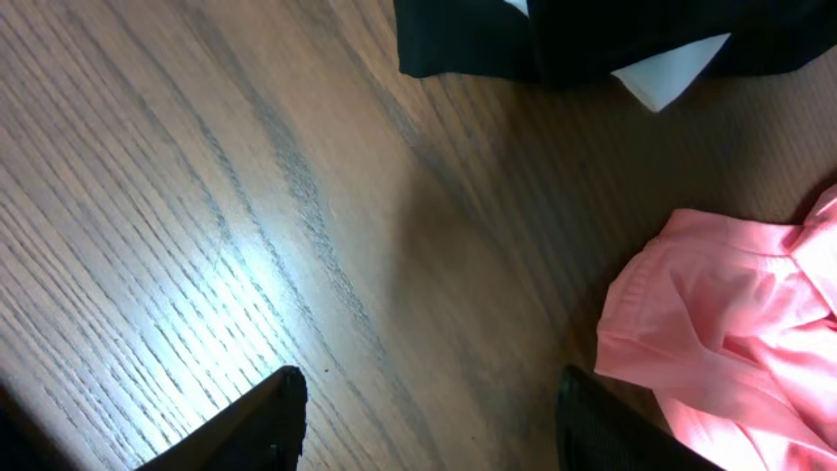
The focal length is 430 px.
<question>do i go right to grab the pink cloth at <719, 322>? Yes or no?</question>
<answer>yes</answer>
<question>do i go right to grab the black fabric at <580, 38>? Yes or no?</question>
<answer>yes</answer>
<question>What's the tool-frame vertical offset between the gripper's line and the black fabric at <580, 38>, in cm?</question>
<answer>up: 7.0 centimetres</answer>
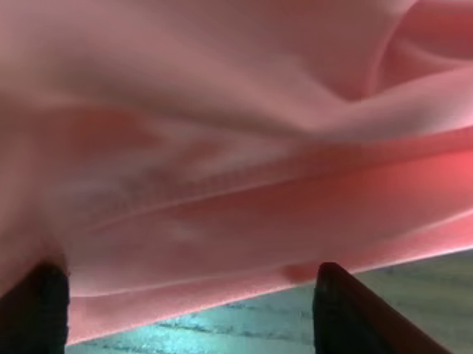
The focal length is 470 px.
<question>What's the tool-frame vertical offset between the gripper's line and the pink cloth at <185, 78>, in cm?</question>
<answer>up: 4.0 centimetres</answer>
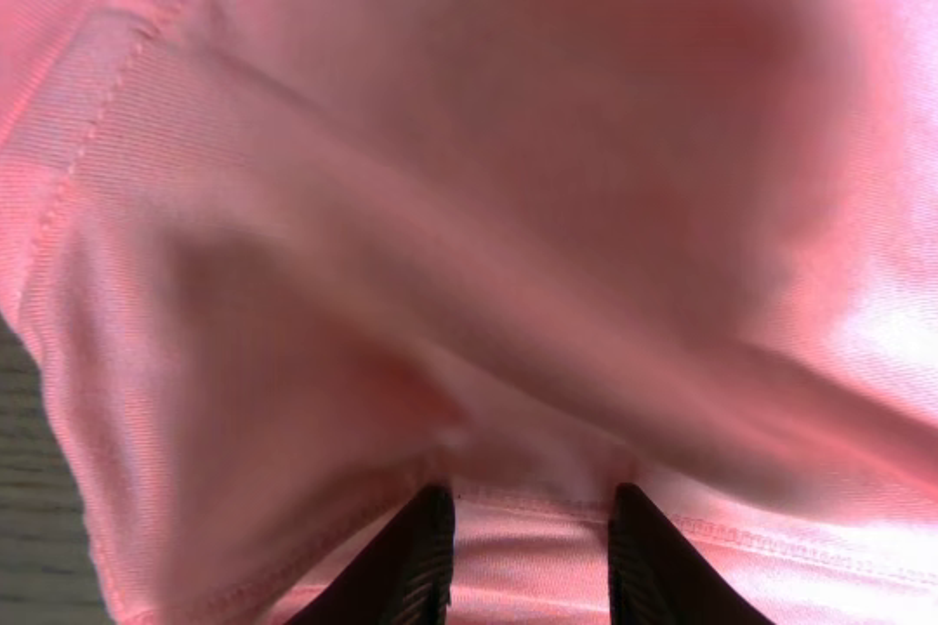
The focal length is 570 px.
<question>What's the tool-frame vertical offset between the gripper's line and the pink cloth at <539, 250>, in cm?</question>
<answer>up: 4.1 centimetres</answer>
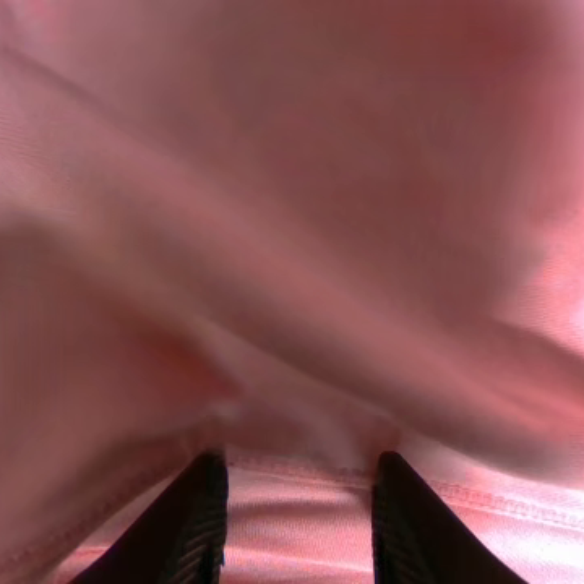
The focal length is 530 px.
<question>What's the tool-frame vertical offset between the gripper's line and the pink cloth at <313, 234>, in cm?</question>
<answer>up: 4.1 centimetres</answer>
